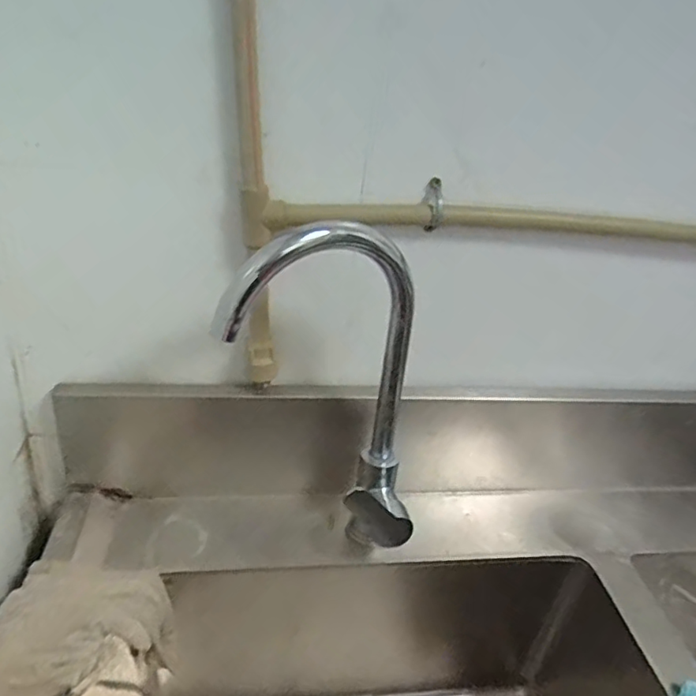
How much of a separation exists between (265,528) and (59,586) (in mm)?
235

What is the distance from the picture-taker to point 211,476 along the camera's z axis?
720mm

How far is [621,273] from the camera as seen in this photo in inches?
27.39

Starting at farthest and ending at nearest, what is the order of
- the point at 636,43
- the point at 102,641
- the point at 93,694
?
the point at 102,641
the point at 93,694
the point at 636,43

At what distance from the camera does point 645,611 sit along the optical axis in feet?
2.095

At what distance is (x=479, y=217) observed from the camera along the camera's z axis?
59.1cm

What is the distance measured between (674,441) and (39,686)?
76.6 centimetres

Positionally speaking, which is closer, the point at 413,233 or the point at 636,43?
the point at 636,43

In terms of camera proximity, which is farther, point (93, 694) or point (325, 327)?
point (325, 327)

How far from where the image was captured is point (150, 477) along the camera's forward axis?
706 mm

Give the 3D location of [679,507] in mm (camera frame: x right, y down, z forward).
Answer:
(459, 221, 800)

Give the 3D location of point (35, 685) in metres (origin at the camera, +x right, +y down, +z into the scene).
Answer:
(-0.251, 0.271, 0.465)

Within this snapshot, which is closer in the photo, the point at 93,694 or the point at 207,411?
the point at 93,694

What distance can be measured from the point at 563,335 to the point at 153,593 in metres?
0.623

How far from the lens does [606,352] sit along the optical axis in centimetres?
84.0

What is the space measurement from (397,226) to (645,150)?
235mm

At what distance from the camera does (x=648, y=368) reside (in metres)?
0.857

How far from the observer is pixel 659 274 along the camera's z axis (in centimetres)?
68.6

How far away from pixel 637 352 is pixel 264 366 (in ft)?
1.798

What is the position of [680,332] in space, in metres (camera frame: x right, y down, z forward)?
(0.455, -0.021, 0.791)

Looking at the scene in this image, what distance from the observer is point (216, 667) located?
0.712 metres

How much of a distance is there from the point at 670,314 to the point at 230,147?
0.592 meters

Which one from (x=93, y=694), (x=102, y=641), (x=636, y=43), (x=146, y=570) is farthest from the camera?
(x=146, y=570)
